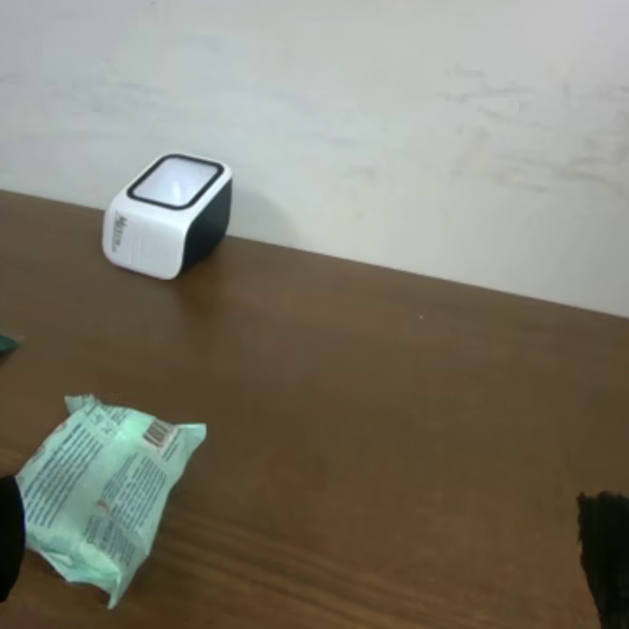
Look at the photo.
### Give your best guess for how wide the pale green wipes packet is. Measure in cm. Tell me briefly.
Best guess: 6.6 cm.

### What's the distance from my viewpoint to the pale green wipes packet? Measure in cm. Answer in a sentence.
I'd say 27.7 cm.

